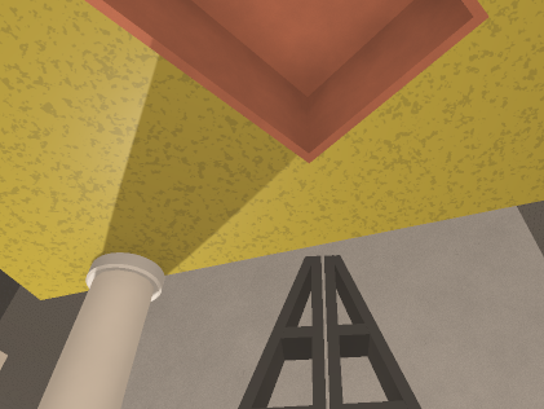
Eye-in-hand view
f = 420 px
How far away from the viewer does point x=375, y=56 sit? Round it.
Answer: Its depth is about 31 centimeters.
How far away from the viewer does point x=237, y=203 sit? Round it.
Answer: Its depth is about 49 centimeters.
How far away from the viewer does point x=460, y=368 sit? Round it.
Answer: Its depth is about 53 centimeters.
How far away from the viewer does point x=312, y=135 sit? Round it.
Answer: Its depth is about 33 centimeters.
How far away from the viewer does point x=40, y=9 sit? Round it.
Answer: Its depth is about 35 centimeters.
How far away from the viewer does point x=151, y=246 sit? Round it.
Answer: Its depth is about 55 centimeters.
